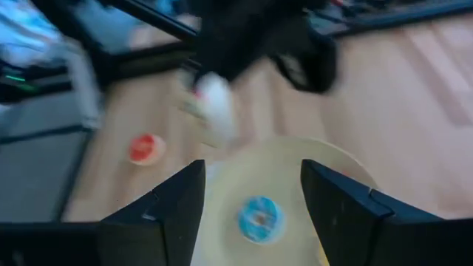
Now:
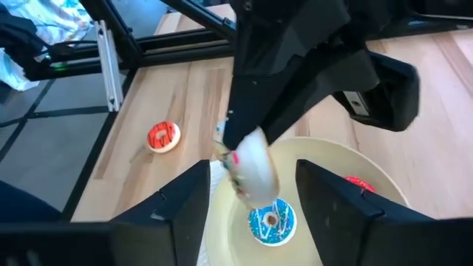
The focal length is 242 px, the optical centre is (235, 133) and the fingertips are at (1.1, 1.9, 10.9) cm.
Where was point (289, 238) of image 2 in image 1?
[278, 236]
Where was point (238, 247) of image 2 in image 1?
[229, 248]
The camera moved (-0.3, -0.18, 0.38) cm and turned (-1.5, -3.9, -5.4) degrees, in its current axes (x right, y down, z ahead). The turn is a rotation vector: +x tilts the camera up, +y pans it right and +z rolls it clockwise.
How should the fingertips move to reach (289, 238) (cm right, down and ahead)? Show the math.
Same point in image 1: (278, 236)
Lens distortion: small
Corrected for the turn = (278, 236) rotated by (1.5, 3.9, 5.4) degrees = (285, 234)
Parallax in x = 285 - 289 = -4 px, too small to triangulate
Estimated depth: about 23.8 cm
Right of the camera = (x - centre x) * depth / focal length = (289 - 235) * 23.8 / 242 = 5.3 cm
Down from the camera = (y - centre y) * depth / focal length = (238 - 133) * 23.8 / 242 = 10.3 cm
Offset = (right, down, depth) - fingertips = (5.3, 10.3, 23.8) - (1.1, 1.9, 10.9) = (4.2, 8.4, 12.9) cm
Between the fingers? no
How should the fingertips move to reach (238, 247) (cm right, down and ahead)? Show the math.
Same point in image 1: (229, 248)
Lens distortion: small
Corrected for the turn = (229, 248) rotated by (1.5, 3.9, 5.4) degrees = (235, 240)
Parallax in y = 240 - 247 = -7 px, too small to triangulate
Estimated depth: about 25.4 cm
Right of the camera = (x - centre x) * depth / focal length = (238 - 235) * 25.4 / 242 = 0.3 cm
Down from the camera = (y - centre y) * depth / focal length = (247 - 133) * 25.4 / 242 = 12.0 cm
Offset = (right, down, depth) - fingertips = (0.3, 12.0, 25.4) - (1.1, 1.9, 10.9) = (-0.8, 10.1, 14.5) cm
Between the fingers? no
